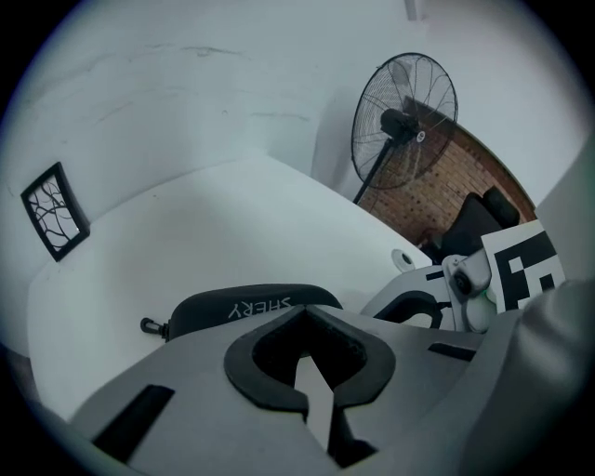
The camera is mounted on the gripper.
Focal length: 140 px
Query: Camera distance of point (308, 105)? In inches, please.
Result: Looks like 16.5 in.
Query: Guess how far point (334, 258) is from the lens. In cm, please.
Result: Roughly 22.4 cm.
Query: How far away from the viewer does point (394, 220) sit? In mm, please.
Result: Maybe 1510 mm.
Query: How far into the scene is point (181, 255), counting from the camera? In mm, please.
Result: Point (181, 255) sits about 162 mm away.
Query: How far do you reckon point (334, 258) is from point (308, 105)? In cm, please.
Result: Looks like 57.0 cm.
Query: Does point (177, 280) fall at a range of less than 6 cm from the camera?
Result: No.
